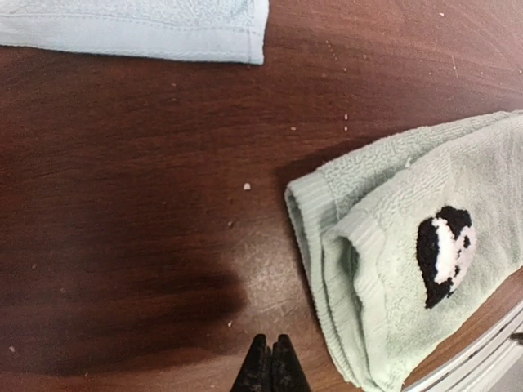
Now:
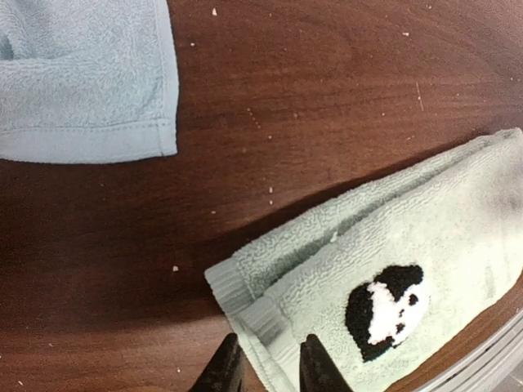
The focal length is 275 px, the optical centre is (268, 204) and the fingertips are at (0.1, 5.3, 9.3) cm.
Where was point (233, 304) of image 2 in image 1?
[319, 222]
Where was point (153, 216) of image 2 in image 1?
[229, 123]
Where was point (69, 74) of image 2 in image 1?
out of view
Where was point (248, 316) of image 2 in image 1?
[344, 227]
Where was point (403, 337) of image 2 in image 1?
[457, 284]
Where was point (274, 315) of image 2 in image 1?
[372, 225]
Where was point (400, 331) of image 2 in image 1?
[456, 274]
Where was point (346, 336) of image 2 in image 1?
[416, 273]
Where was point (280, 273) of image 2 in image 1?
[362, 192]
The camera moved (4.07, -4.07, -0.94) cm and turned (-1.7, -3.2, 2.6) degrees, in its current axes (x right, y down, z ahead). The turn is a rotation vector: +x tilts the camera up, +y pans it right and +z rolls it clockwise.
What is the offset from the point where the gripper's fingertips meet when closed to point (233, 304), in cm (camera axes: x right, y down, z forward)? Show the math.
In image 1: (319, 222)
Lens distortion: small
Without the rotation = (319, 222) rotated by (1.7, 3.2, -2.6) degrees = (336, 211)
Shift in x = 336 − 233 = 103 px
Pixels from centre = 336 − 268 = 68 px
Depth = (focal length × move right − pixels from centre × move ahead) / shift = (275 × 4.07 − 68 × (-0.94)) / 103 = (1119.25 − (-63.92)) / 103 = 1183.17 / 103 = 11.5 cm
Right of the camera ≈ -1.5 cm
Down from the camera ≈ 4.4 cm
From the fingertips = (right, down, depth) − fingertips = (-1.5, 4.4, 11.5) − (0.1, 5.3, 9.3) = (-1.6, -0.9, 2.2) cm
Would the fingertips close on that exact spot? no
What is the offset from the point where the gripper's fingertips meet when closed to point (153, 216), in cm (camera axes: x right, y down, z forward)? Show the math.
In image 1: (229, 123)
Lens distortion: small
Without the rotation = (229, 123) rotated by (1.7, 3.2, -2.6) degrees = (240, 116)
Shift in y = 116 − 216 = -100 px
Pixels from centre = 116 − 204 = -88 px
Depth = (focal length × move down − pixels from centre × move ahead) / shift = (275 × (-4.07) − (-88) × (-0.94)) / (-100) = (-1119.25 − 82.72) / (-100) = -1201.97 / (-100) = 12.0 cm
Right of the camera ≈ -5.3 cm
Down from the camera ≈ 0.5 cm
From the fingertips = (right, down, depth) − fingertips = (-5.3, 0.5, 12.0) − (0.1, 5.3, 9.3) = (-5.4, -4.8, 2.7) cm
Would the fingertips close on that exact spot? no
